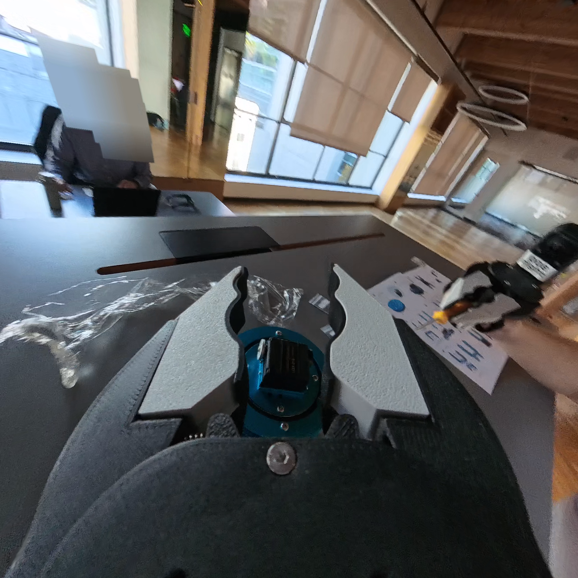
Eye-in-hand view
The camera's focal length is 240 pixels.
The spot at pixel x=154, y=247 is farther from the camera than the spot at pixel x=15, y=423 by 24.3 cm.
